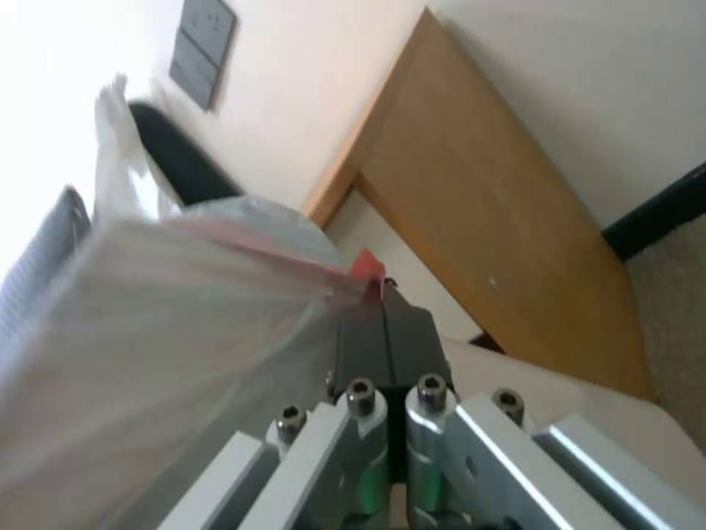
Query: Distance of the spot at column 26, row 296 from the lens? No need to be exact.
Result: 60 cm.
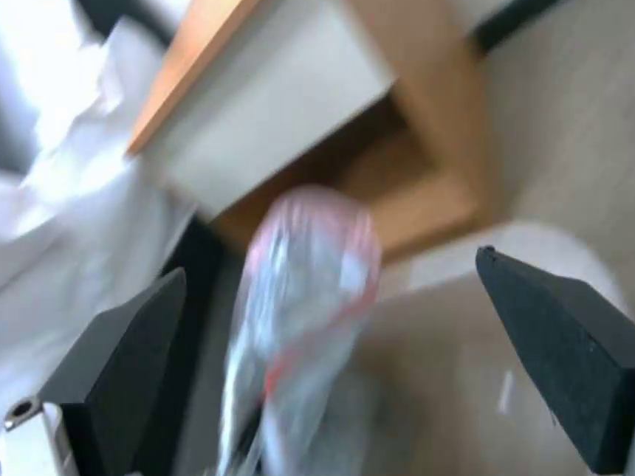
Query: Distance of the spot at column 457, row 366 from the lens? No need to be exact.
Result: 53 cm.
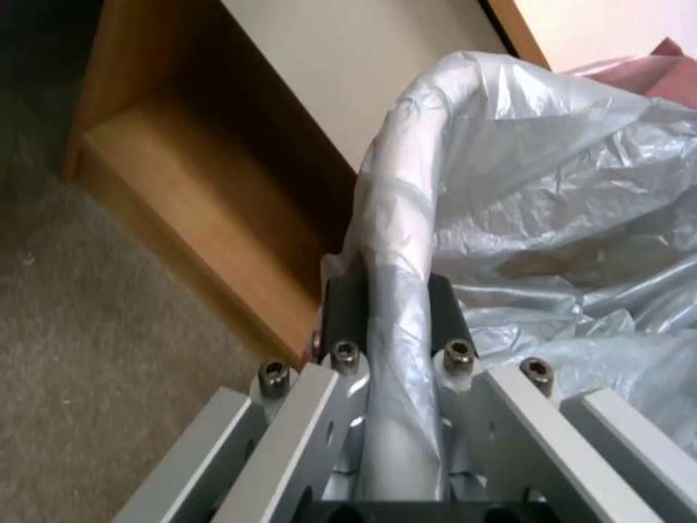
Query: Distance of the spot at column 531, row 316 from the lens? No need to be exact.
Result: 20 cm.
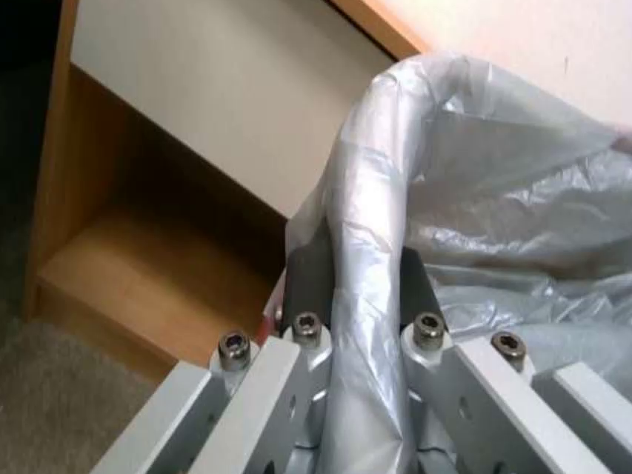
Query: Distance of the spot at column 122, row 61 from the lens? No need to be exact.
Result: 31 cm.
